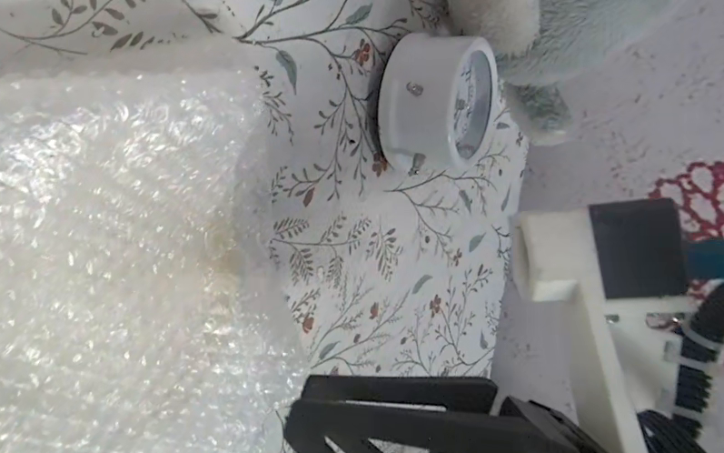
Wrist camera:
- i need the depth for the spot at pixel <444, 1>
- Maybe 46.9 cm.
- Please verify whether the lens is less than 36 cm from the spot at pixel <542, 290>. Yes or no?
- yes
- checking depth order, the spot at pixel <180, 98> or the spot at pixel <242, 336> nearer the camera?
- The spot at pixel <180, 98> is closer to the camera.
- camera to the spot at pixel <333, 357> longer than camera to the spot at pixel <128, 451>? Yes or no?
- yes
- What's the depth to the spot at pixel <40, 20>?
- 20.6 cm or so.
